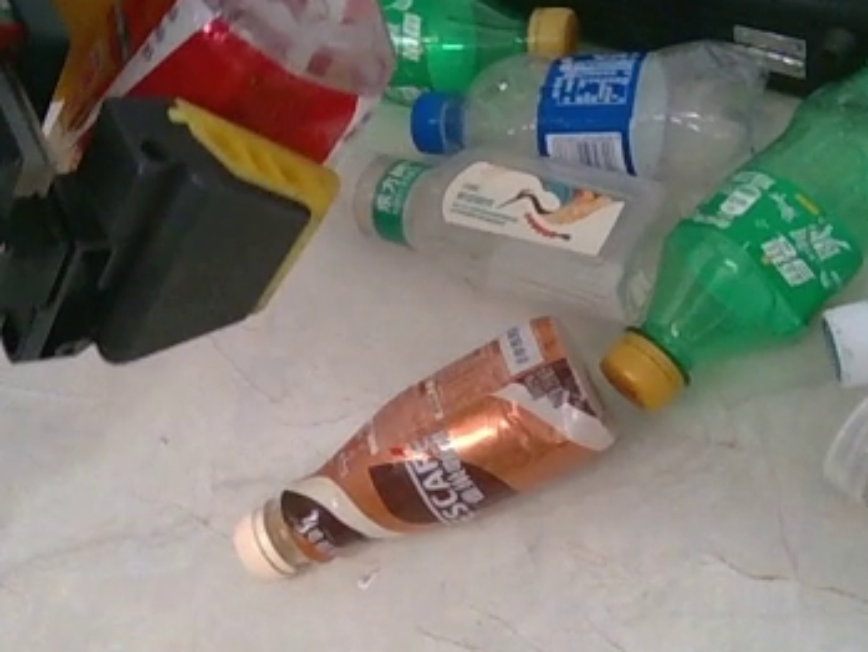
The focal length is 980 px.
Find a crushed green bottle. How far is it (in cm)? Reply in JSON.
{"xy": [782, 237], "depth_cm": 35.4}
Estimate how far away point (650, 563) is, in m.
0.379
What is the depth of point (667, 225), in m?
0.384
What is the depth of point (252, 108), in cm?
21.4
